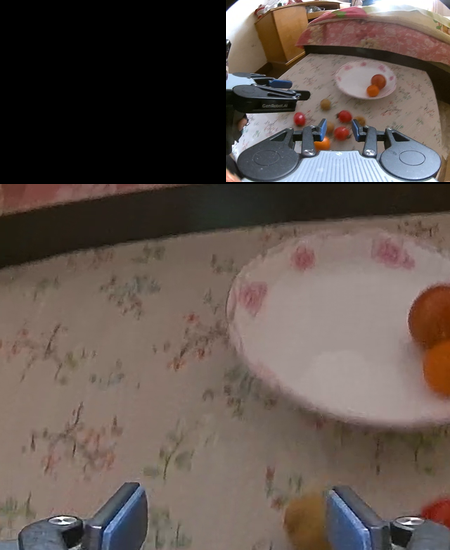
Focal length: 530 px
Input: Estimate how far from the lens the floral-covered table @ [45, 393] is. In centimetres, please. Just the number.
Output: 30.7
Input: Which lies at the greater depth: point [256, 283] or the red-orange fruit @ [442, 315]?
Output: point [256, 283]
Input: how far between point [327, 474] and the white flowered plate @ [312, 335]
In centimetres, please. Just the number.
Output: 10.0
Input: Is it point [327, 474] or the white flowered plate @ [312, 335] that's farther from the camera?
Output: white flowered plate @ [312, 335]
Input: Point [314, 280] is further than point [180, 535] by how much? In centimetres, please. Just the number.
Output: 11.8
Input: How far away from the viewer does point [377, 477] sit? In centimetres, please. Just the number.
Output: 25.6
